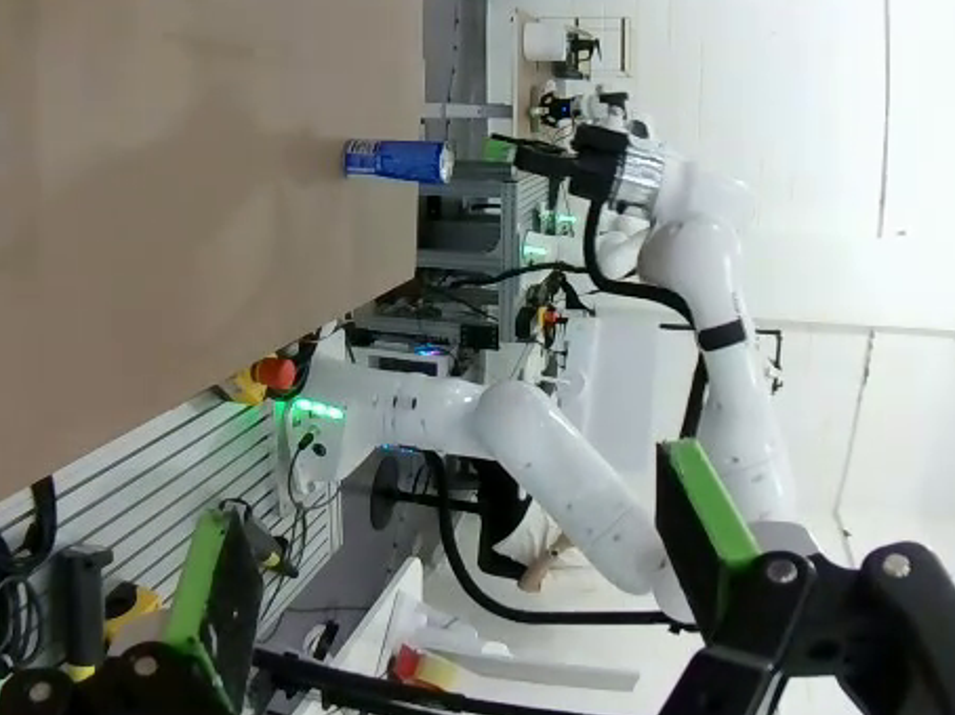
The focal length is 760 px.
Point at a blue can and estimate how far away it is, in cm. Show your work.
Position in the image: (388, 158)
Endpoints: (345, 159), (452, 163)
Size in the image = √((452 - 345)² + (163 - 159)²) = 107 px
Real size ≈ 13.6 cm
Depth = focal length · real size / size in the image = 760 · 13.6 / 107 = 96.6 cm
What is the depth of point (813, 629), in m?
0.088
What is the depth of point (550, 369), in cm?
293.4
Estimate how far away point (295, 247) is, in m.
0.856
